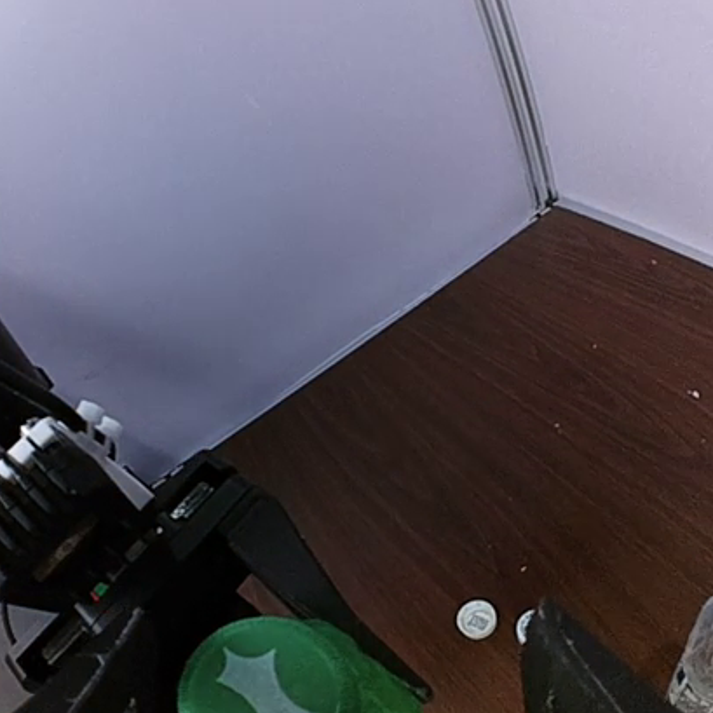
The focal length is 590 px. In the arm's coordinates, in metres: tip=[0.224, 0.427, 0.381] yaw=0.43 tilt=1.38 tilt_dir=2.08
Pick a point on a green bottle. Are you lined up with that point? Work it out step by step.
Green bottle: at (274, 684)
Where the gripper would land, going straight down: (402, 701)
Error right in the picture ≈ -0.025 m
Error up in the picture ≈ 0.004 m
Picture right, in the arm's axes = (cos(yaw), sin(yaw)) = (cos(0.43), sin(0.43)) = (0.909, 0.417)
Picture up, in the arm's axes = (-sin(yaw), cos(yaw)) = (-0.417, 0.909)
Move = error right × picture right + error up × picture up = -0.025 × (0.909, 0.417) + 0.004 × (-0.417, 0.909) = (-0.024, -0.007) m
Target = tip + move = (0.224, 0.427) + (-0.024, -0.007) = (0.200, 0.420) m
Length of the move = √((-0.024)² + (-0.007)²) = 0.025 m
Lined up (within 0.02 m)? 0.025 ≥ 0.02, so no
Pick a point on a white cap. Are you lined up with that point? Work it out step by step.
White cap: at (475, 619)
Where the gripper would land, going straight down: (402, 701)
Error right in the picture ≈ -0.026 m, ignoring height (the point only appears right of the landing spot because of the viewpoint)
Error up in the picture ≈ 0.165 m
Picture right, in the arm's axes = (cos(yaw), sin(yaw)) = (cos(0.43), sin(0.43)) = (0.909, 0.417)
Picture up, in the arm's axes = (-sin(yaw), cos(yaw)) = (-0.417, 0.909)
Move = error right × picture right + error up × picture up = -0.026 × (0.909, 0.417) + 0.165 × (-0.417, 0.909) = (-0.092, 0.139) m
Target = tip + move = (0.224, 0.427) + (-0.092, 0.139) = (0.132, 0.566) m
Length of the move = √((-0.092)² + 0.139²) = 0.167 m
Lined up (within 0.02 m)? 0.167 ≥ 0.02, so no
